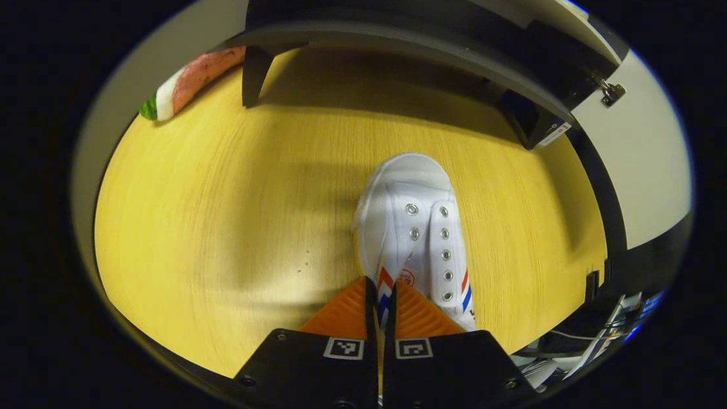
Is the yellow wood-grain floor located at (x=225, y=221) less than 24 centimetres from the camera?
Yes
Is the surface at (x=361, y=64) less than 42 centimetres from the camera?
Yes
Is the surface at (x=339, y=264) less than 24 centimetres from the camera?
Yes
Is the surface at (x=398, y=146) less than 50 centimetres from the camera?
Yes
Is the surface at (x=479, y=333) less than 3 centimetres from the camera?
No
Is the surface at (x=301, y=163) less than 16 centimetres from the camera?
No
